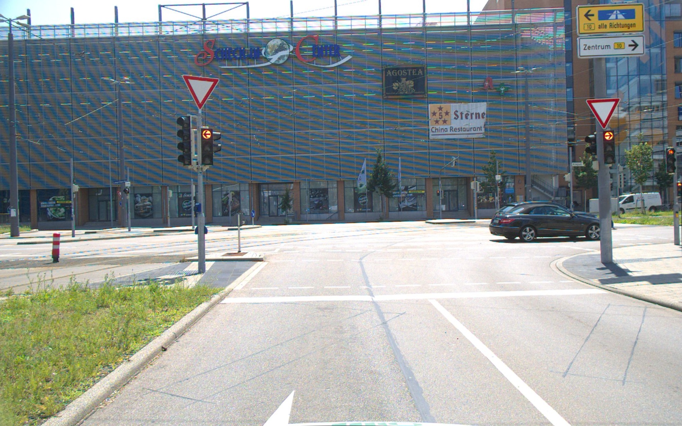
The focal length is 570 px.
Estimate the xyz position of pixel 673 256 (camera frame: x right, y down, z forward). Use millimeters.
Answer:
(8321, 1150, 14595)

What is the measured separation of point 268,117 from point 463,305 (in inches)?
2458

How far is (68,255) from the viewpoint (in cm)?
2085

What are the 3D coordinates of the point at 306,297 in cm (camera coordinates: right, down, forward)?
(-68, 144, 980)

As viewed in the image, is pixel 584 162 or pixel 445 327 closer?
pixel 445 327

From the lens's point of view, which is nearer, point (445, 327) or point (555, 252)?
point (445, 327)

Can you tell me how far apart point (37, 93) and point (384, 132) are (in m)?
42.0

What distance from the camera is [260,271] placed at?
44.5 ft

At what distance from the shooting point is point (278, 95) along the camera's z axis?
69090 mm

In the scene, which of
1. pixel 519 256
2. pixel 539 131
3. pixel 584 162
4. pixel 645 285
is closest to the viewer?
pixel 645 285

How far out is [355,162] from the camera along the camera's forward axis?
69.0 metres

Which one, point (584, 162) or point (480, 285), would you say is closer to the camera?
point (480, 285)

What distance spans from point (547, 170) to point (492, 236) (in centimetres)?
4759

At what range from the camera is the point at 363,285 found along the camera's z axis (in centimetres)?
1135

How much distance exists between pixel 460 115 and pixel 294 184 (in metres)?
21.5

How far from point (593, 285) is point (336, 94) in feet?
197

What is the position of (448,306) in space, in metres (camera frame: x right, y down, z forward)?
(1.59, 1.44, 8.98)

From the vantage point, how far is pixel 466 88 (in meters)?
68.8

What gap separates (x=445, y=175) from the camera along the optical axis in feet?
226

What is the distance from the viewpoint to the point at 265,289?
10.8 m

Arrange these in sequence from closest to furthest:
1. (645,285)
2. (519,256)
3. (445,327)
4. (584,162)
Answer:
(445,327), (645,285), (519,256), (584,162)

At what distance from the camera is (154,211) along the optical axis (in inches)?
2748

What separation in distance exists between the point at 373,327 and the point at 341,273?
5.64 meters
